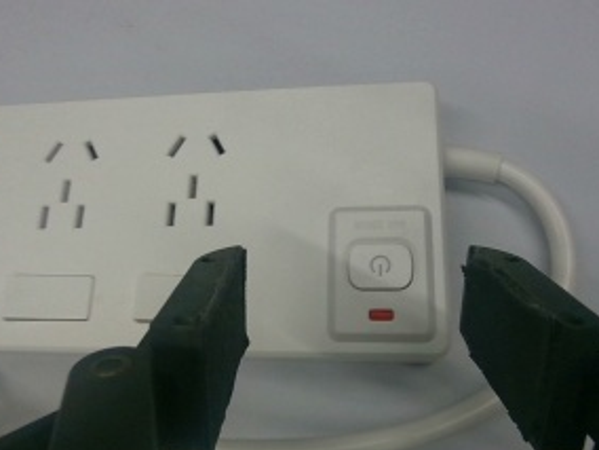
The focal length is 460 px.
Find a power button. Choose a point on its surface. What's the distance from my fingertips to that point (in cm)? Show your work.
Where the fingertips would meet: pixel (349, 288), depth ≈ 11.2 cm
Power button: pixel (380, 258), depth ≈ 12.7 cm
Forward = object depth - fingertip depth = 12.7 - 11.2 = 1.5 cm
Right of the fingertips ≈ 1.0 cm
Down from the fingertips ≈ -0.7 cm
Total distance = sqrt(forward^2 + right^2 + down^2) = sqrt(1.5^2 + 1.0^2 + (-0.7)^2) = 1.9 cm
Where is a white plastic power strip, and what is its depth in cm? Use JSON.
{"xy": [49, 205], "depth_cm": 14.7}
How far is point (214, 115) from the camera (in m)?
0.147
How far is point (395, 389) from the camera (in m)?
0.143
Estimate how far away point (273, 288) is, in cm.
13.0
